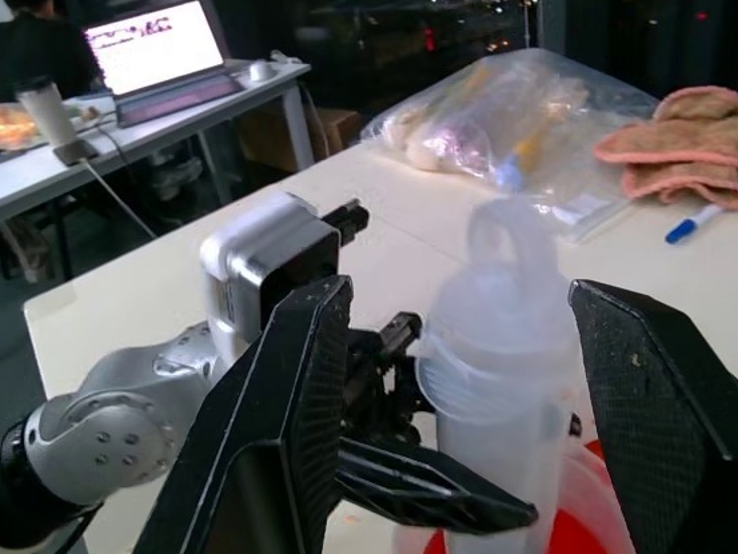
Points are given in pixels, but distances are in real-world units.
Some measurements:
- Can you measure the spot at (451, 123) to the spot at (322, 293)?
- About 0.662 meters.
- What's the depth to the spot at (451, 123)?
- About 0.704 meters.
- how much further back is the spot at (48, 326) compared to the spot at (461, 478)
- About 0.495 meters.
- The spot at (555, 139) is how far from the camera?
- About 0.649 meters.
